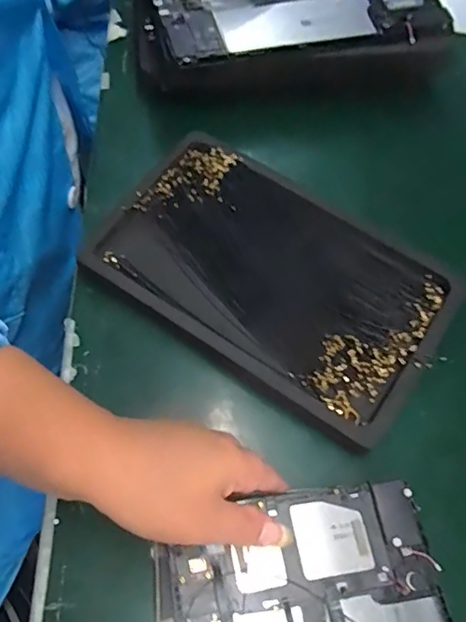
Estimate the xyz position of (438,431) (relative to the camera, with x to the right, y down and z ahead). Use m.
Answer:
(0.143, 0.086, 0.368)

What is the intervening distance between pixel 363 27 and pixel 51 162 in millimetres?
283

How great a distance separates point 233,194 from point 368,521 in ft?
0.847

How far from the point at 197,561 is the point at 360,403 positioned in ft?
0.493

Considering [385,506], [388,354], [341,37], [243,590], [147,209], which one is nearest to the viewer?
[243,590]

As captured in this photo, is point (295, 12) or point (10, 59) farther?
point (295, 12)

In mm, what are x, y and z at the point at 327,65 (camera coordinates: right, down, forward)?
(76, -202, 463)

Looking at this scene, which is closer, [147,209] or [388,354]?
[388,354]

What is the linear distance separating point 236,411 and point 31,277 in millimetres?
224

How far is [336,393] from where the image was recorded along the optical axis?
1.148 ft

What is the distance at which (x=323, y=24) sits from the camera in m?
0.465

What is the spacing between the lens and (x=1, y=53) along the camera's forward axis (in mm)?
311

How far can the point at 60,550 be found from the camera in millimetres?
297

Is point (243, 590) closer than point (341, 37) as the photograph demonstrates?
Yes

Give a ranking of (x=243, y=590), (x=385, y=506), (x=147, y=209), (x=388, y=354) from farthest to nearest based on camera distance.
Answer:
(x=147, y=209), (x=388, y=354), (x=385, y=506), (x=243, y=590)

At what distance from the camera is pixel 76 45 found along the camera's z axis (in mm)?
774

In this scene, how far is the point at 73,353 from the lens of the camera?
0.358 m

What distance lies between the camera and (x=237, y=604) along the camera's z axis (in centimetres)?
27.0

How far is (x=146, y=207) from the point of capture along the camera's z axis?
40.1 cm

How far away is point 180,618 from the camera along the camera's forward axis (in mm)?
264

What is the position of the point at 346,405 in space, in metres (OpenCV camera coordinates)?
(0.075, 0.065, 0.347)

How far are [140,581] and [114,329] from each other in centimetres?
16.8

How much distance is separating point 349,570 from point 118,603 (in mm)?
138
